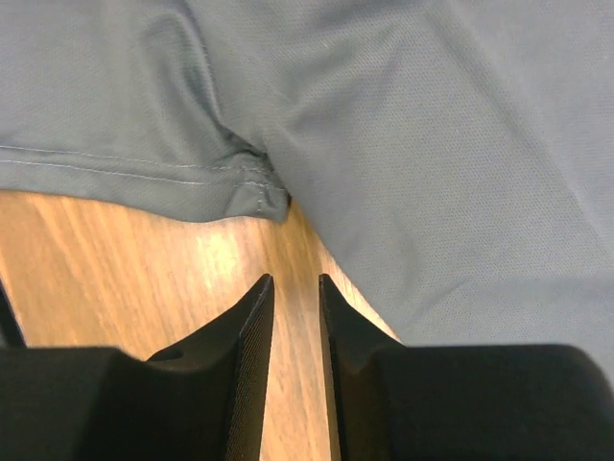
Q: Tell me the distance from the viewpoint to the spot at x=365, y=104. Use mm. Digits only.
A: 155
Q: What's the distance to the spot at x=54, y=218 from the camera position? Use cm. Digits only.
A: 16.2
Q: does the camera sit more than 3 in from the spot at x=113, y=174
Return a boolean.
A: true
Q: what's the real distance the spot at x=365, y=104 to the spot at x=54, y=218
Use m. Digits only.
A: 0.142
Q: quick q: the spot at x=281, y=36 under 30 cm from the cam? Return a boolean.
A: true
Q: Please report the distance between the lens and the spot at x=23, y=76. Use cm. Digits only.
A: 14.8
